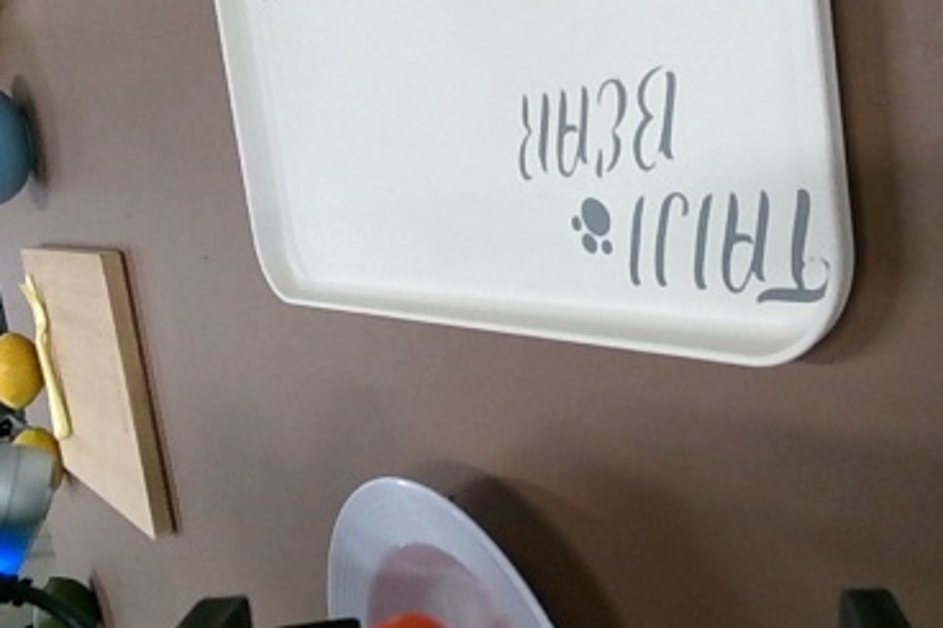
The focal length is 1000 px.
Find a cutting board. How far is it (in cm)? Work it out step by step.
Position in the image: (111, 452)
Opposite edges: (71, 248), (126, 517)
Span in pixels = √((126 − 71)² + (517 − 248)²) = 275 px
Physical span ≈ 24.4 cm
Depth = focal length × physical span ÷ span in pixels = 1000 × 24.4 ÷ 275 = 88.7 cm
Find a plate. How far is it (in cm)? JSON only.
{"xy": [408, 554], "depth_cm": 43.4}
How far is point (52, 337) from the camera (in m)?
0.985
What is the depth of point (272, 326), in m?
0.574
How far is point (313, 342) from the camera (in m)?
0.533
